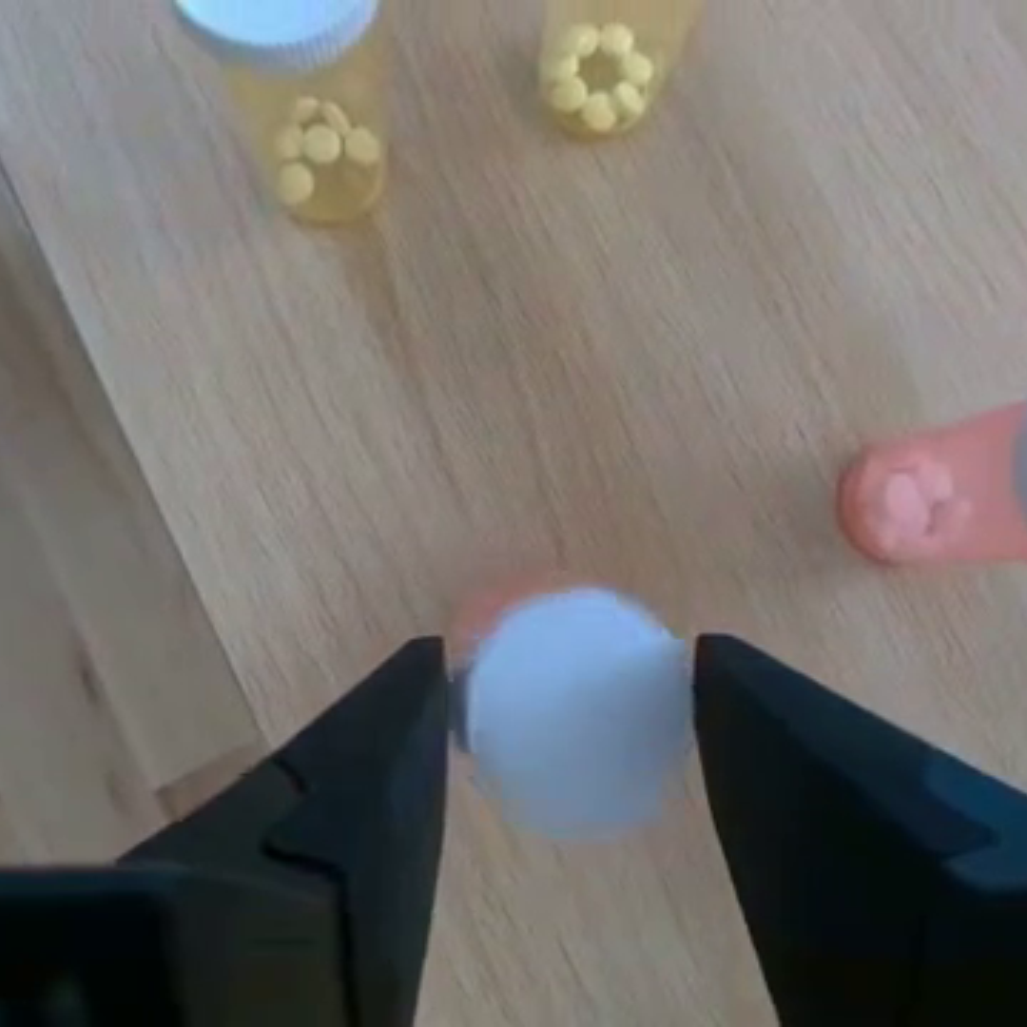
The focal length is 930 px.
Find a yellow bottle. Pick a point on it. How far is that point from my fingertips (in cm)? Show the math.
Where the fingertips would meet: pixel (588, 674), depth ≈ 10.9 cm
Yellow bottle: pixel (614, 41), depth ≈ 15.9 cm
Ahead = object depth − fingertip depth = 15.9 − 10.9 = 5.0 cm
Right of the fingertips ≈ 0.9 cm
Down from the fingertips ≈ -10.0 cm
Straight-line distance = √(ahead² + right² + down²) = √(5.0² + 0.9² + (-10.0)²) = 11.2 cm
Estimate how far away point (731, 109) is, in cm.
17.6
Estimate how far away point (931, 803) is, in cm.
6.6
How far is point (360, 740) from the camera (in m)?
0.078
